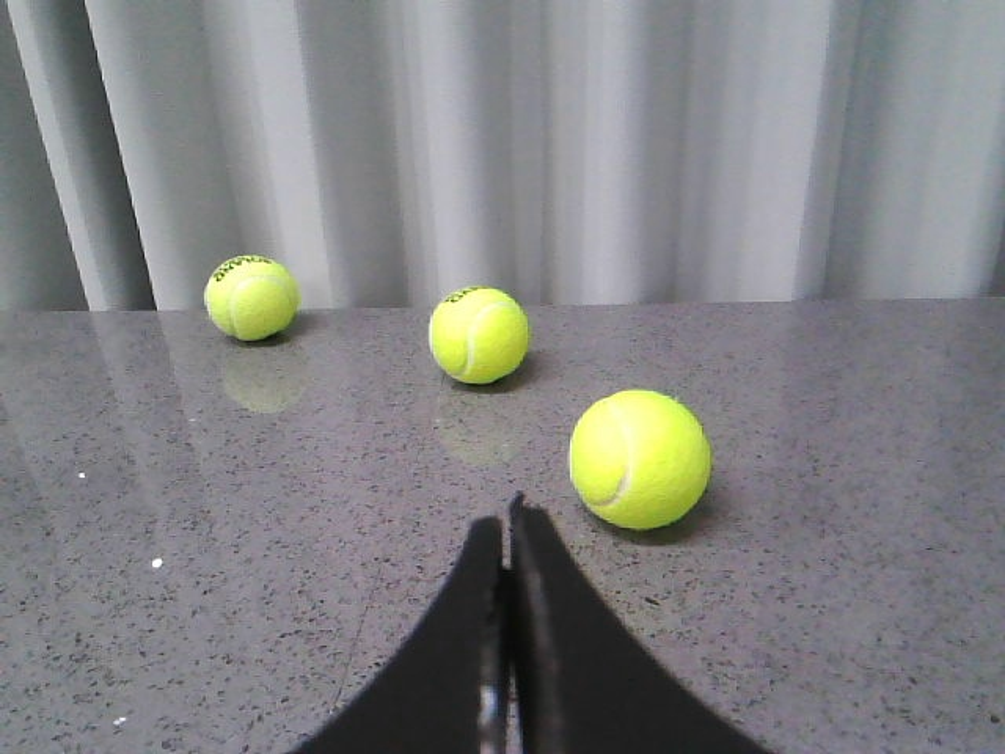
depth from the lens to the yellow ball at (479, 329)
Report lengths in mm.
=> 502 millimeters
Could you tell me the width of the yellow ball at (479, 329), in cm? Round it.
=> 7 centimeters
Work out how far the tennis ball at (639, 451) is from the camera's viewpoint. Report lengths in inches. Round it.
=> 14 inches
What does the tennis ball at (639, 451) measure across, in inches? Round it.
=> 3 inches
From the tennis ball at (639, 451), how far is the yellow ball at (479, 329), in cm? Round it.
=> 18 centimeters
